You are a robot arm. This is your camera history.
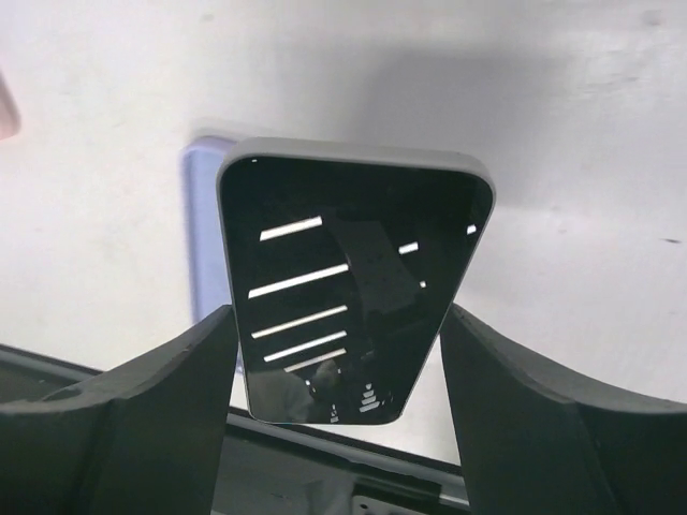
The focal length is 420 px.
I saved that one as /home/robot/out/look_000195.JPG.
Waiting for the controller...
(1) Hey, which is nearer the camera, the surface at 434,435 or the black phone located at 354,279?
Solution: black phone located at 354,279
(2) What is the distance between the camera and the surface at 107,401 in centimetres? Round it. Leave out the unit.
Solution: 7
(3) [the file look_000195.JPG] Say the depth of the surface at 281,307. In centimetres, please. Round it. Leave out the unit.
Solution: 14
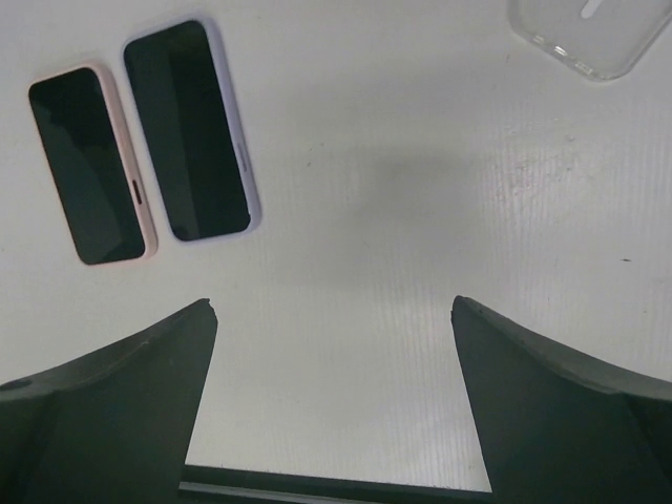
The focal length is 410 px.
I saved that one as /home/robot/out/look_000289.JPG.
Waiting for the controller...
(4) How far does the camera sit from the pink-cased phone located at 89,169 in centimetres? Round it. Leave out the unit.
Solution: 32
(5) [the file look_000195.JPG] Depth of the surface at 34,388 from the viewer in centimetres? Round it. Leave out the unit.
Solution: 40
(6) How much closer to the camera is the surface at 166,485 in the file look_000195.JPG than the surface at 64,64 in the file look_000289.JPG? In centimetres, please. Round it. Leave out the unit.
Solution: 23
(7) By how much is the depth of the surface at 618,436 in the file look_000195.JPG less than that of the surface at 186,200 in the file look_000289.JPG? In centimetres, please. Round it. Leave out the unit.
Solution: 25
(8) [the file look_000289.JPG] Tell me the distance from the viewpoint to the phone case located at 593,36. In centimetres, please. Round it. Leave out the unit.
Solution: 23
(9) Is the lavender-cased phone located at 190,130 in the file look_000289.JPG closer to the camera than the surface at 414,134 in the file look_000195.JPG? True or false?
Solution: false
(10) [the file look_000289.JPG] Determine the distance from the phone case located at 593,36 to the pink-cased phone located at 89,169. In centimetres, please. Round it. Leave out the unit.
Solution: 35
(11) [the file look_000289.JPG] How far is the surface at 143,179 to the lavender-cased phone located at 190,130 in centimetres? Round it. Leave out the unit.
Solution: 6
